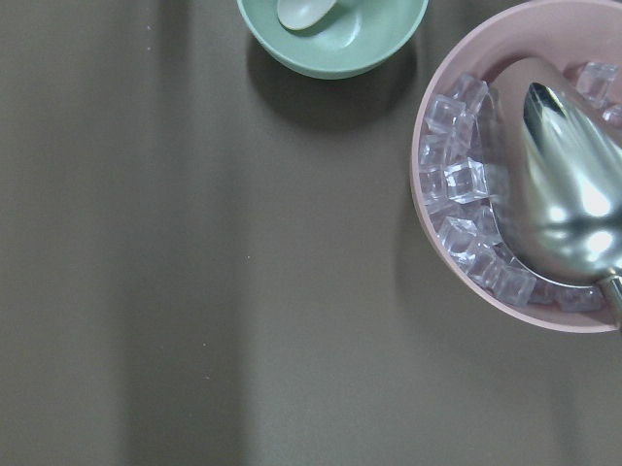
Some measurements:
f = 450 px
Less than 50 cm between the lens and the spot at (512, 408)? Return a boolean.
true
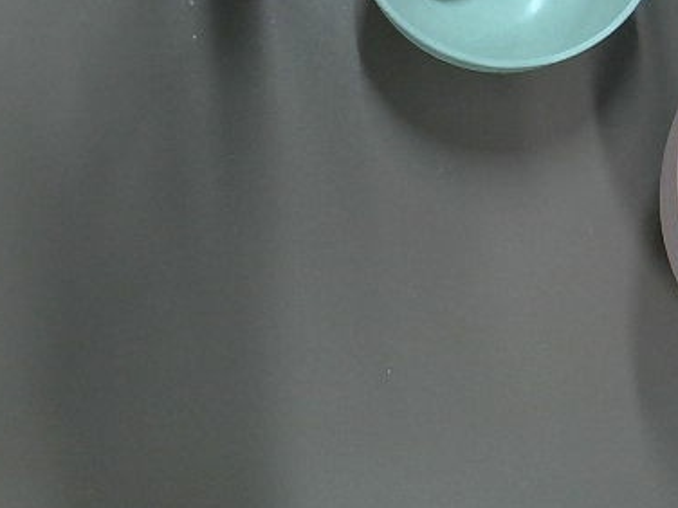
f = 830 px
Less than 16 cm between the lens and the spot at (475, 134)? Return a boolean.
false
